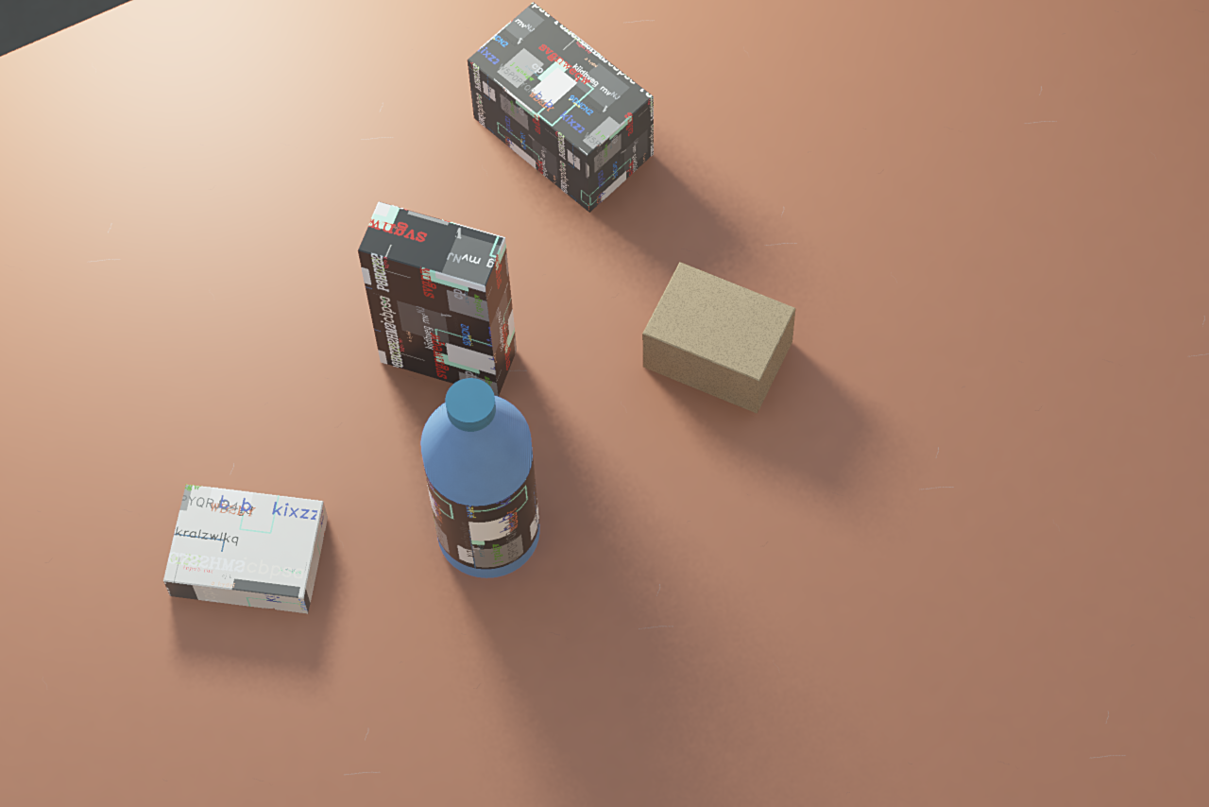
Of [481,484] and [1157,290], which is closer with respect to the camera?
[481,484]

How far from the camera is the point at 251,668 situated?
5.727ft

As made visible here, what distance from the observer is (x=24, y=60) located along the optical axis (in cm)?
196.0

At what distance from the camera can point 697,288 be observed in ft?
5.930

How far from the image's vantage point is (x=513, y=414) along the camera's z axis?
165.6 cm

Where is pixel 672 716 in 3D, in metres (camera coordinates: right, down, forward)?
(0.044, 0.203, 1.726)

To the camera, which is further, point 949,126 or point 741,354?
point 949,126

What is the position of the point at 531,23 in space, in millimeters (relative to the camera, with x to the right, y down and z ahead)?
(-51, -267, 1873)

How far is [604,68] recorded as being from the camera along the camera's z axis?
185.5 cm

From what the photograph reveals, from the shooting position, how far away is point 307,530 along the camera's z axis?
1758 millimetres

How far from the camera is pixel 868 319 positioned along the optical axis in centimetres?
185.2

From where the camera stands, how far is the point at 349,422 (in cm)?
182.4

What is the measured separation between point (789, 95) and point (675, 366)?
247mm

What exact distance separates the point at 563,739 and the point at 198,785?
23.6cm

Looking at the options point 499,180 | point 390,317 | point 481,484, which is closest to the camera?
point 481,484

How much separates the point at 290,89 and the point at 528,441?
422mm

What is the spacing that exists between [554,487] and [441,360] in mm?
115
